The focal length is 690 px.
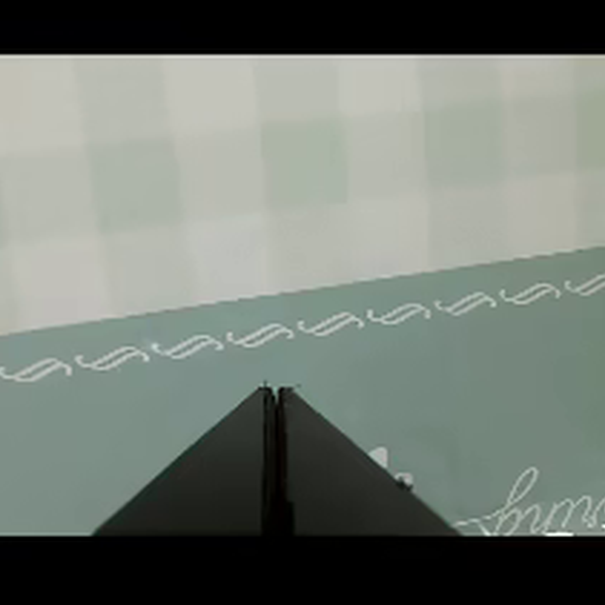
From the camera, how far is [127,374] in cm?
32.1

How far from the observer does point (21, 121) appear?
0.975ft

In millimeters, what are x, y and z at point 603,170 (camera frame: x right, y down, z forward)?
(153, -67, 355)

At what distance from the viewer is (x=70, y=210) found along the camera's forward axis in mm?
307

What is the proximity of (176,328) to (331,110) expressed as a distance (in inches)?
4.93

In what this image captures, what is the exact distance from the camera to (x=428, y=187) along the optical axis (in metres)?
0.338

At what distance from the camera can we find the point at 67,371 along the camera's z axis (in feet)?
1.035

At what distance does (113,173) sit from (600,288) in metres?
0.252

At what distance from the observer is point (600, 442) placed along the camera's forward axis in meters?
0.373

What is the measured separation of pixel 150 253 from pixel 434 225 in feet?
0.453

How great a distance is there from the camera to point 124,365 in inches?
12.61

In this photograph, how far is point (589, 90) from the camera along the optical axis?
0.347 m

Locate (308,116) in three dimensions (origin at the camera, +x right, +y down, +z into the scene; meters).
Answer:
(0.003, -0.087, 0.321)

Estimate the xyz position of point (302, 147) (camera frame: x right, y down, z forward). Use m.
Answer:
(0.000, -0.072, 0.323)

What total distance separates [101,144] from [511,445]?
253mm

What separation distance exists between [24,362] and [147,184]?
9.9 cm

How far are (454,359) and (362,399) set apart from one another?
5.2cm

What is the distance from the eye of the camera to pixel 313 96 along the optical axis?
320 mm
